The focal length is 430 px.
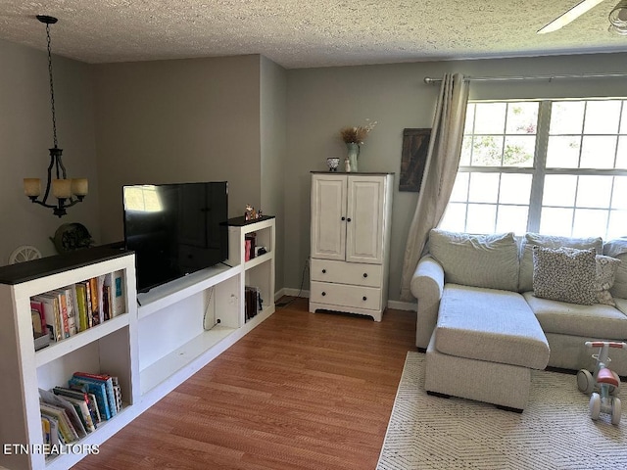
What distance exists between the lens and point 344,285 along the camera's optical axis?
13.4ft

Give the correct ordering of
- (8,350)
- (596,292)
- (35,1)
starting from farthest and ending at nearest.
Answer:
(596,292) → (35,1) → (8,350)

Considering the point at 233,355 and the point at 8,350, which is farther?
the point at 233,355

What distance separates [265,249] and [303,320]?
0.75 meters

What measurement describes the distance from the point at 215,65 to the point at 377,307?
106 inches

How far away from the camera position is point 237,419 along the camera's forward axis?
7.97 feet

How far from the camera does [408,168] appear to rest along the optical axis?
13.6ft

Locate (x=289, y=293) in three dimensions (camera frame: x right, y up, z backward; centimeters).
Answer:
(-26, -64, -471)

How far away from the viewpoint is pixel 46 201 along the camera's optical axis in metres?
3.76

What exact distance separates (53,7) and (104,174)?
2044mm

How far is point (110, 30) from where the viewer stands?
312 centimetres

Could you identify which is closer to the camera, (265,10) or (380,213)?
(265,10)

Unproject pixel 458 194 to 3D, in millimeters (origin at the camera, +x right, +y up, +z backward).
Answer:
(1384, 389, -4117)

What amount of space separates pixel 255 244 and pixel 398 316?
1.54 metres

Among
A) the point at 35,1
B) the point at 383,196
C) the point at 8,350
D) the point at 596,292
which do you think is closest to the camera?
the point at 8,350

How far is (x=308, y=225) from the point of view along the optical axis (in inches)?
179

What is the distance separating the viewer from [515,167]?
391 cm

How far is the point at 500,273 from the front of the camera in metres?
3.59

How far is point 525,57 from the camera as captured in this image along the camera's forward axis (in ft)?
12.2

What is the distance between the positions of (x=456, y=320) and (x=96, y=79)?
4.04m

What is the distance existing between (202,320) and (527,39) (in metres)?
3.29

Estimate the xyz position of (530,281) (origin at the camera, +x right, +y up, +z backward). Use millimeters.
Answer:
(1773, -380, -3514)
